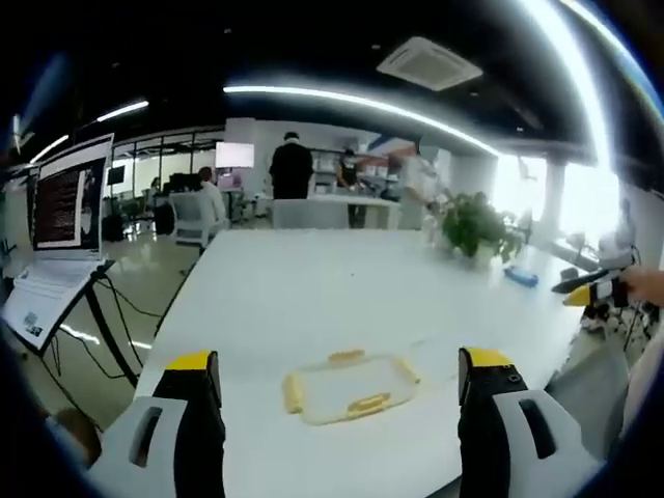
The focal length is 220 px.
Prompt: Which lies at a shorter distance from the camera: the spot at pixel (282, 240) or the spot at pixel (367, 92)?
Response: spot at pixel (282, 240)

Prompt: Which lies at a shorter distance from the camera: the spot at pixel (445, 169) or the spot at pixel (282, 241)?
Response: spot at pixel (282, 241)

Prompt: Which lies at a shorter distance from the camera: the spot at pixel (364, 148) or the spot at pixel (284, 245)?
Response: spot at pixel (284, 245)

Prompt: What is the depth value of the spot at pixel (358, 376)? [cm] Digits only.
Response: 30.5

